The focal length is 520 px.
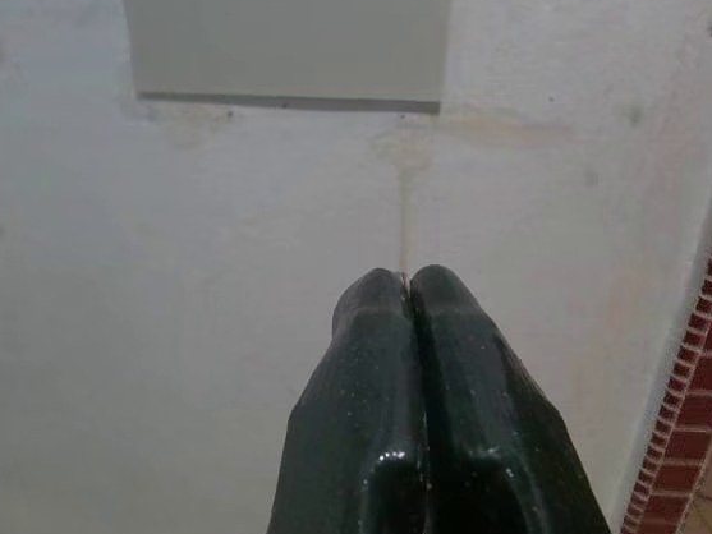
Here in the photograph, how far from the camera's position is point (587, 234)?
1.573 ft

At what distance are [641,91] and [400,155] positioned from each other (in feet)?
0.679

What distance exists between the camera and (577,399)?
0.553 m

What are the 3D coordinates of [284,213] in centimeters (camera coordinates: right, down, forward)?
(-7.1, -5.3, 50.8)

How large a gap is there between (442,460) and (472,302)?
0.091ft

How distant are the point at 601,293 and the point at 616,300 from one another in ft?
0.057

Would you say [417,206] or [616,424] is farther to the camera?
[616,424]

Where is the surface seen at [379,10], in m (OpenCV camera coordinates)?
(0.019, -0.213, 0.422)

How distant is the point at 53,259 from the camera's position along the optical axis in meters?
0.562

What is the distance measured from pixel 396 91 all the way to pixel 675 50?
226mm

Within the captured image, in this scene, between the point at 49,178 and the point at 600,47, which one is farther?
the point at 49,178

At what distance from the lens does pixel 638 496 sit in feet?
1.921

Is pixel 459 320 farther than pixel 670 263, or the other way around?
pixel 670 263

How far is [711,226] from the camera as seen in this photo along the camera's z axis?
463 mm

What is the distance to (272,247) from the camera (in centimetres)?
52.5

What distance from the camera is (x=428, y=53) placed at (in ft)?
1.412

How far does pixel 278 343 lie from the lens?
22.54 inches

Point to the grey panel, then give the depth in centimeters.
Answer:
(288, 26), 43.6 centimeters
